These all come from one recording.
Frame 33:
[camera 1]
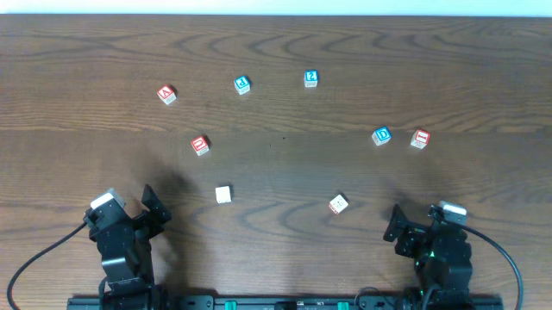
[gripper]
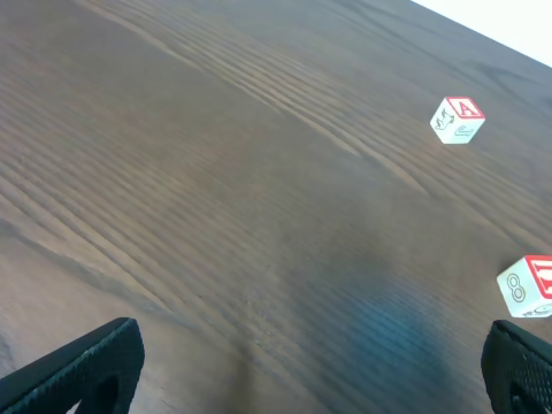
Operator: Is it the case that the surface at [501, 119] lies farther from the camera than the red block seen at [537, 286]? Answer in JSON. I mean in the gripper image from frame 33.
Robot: {"result": true}
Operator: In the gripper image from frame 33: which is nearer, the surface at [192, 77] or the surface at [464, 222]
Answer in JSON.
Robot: {"result": "surface at [464, 222]"}
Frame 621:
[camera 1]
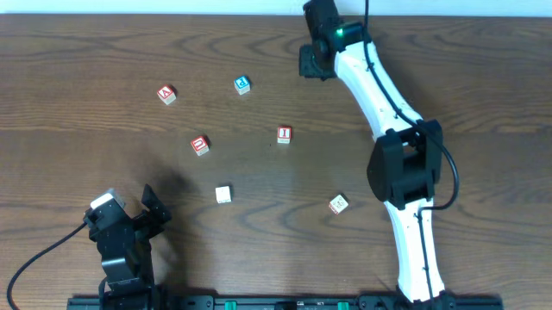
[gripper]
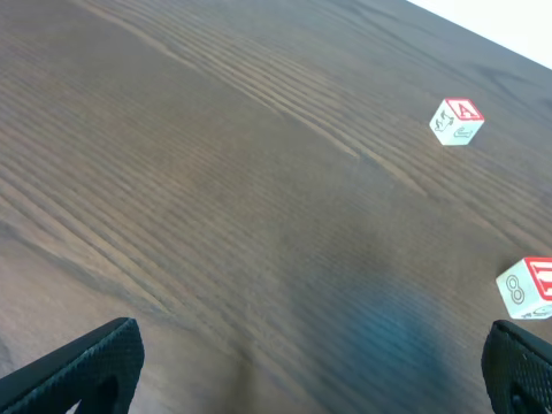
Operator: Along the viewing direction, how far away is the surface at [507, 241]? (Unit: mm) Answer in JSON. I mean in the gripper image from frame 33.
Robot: {"result_mm": 270}
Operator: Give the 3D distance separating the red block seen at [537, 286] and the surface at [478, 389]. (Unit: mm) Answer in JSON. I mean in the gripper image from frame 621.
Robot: {"result_mm": 74}
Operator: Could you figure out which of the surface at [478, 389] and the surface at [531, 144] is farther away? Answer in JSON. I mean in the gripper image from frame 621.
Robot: {"result": "surface at [531, 144]"}
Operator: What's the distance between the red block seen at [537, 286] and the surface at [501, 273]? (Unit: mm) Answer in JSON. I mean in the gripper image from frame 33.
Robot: {"result_mm": 29}
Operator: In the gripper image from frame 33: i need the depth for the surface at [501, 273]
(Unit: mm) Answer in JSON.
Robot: {"result_mm": 243}
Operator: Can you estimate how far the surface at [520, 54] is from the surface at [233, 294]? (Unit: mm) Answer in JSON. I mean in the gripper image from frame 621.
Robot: {"result_mm": 512}
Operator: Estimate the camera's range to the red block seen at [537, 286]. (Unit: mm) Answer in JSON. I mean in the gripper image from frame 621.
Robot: {"result_mm": 216}
